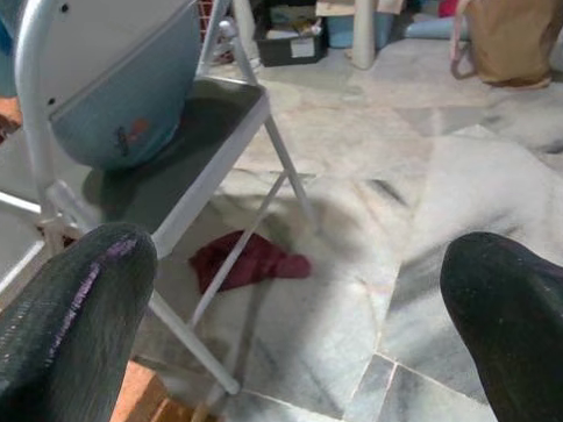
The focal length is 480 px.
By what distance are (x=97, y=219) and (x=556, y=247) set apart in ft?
2.806

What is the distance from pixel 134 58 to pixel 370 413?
65.0cm

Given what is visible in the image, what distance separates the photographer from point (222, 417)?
812 mm

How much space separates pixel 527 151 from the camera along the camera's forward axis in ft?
3.733

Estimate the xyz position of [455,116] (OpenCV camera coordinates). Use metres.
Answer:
(0.458, -0.249, 1.265)

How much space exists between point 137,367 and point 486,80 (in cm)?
117.5

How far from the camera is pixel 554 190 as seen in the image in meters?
1.045

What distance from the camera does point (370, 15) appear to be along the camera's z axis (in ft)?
4.584

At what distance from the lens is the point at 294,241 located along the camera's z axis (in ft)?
3.453

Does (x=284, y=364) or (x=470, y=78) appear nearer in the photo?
(x=284, y=364)

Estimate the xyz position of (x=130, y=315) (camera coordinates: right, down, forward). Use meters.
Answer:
(-0.027, 0.019, 0.085)

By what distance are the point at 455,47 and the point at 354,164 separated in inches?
19.34

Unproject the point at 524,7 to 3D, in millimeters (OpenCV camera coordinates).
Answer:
(577, -485, 1151)

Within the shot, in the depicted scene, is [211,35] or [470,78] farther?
[470,78]

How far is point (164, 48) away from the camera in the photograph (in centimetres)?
61.3

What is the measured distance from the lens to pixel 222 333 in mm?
922

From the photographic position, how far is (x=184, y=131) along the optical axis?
2.401 ft

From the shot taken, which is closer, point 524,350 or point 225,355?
point 524,350

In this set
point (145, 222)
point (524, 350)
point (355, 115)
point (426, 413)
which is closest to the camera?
point (524, 350)

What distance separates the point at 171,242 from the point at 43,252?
59.6 centimetres

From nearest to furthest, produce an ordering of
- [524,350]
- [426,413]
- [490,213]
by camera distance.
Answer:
[524,350] → [426,413] → [490,213]

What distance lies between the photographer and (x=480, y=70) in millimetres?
1330

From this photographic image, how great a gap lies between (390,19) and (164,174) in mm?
1106
